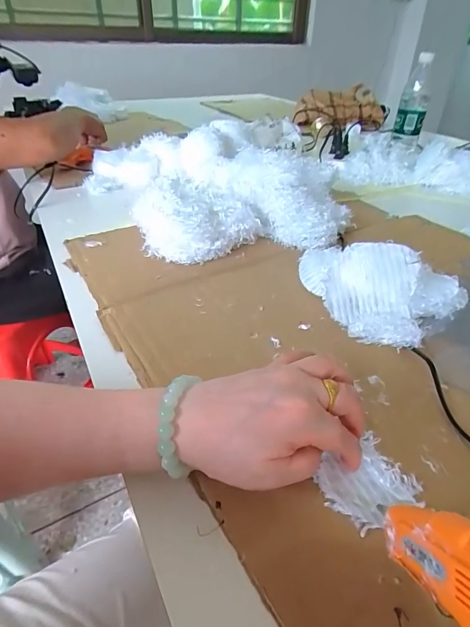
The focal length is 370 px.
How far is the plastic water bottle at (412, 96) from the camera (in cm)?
88.4
